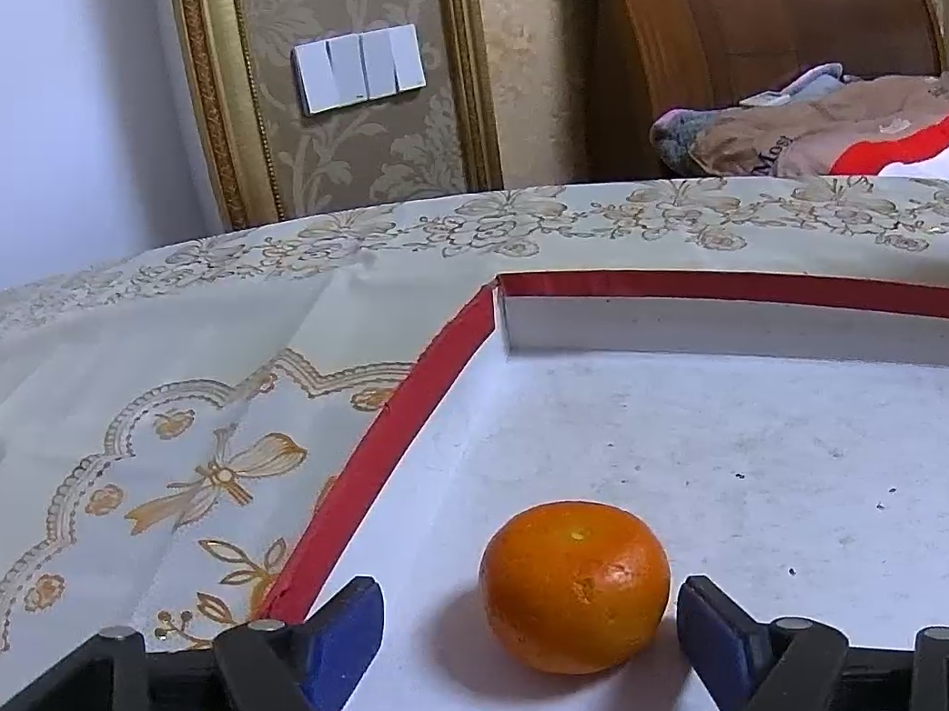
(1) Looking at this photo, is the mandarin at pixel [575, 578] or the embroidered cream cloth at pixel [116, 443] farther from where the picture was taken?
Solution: The embroidered cream cloth.
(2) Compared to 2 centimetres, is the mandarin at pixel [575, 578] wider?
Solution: Yes.
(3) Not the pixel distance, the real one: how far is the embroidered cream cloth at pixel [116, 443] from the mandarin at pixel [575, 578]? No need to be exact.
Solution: 23 centimetres.
